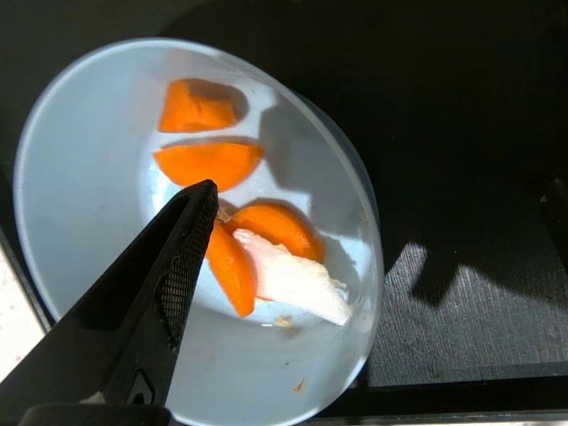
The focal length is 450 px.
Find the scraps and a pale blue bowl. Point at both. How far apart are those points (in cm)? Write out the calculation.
Scraps: at (211, 164), depth ≈ 14.8 cm
Pale blue bowl: at (91, 171), depth ≈ 14.6 cm
Gap in the image plane ≈ 3.9 cm
Depth gap = 14.8 - 14.6 = 0.2 cm
Straight-line distance = √(gap in the image plane² + depth gap²) = √(3.9² + 0.2²) = 3.9 cm
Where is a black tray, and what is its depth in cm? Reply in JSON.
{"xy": [483, 102], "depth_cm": 14.1}
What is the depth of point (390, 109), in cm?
15.1
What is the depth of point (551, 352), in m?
0.16
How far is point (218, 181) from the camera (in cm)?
14.9
